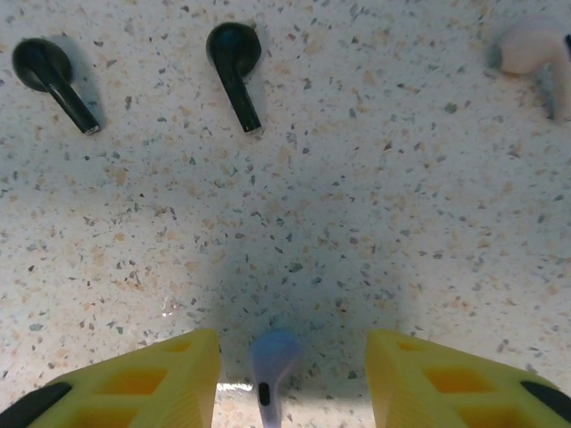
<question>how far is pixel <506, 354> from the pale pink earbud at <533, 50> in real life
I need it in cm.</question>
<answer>9.3 centimetres.</answer>
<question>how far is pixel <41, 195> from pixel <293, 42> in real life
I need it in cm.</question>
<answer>9.8 centimetres.</answer>
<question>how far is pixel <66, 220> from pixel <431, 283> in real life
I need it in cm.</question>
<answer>12.1 centimetres.</answer>
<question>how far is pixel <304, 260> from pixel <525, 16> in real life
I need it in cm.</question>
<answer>10.2 centimetres.</answer>
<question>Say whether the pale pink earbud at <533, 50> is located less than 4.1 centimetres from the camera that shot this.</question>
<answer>Nope.</answer>
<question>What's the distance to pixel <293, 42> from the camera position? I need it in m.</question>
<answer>0.111 metres.</answer>
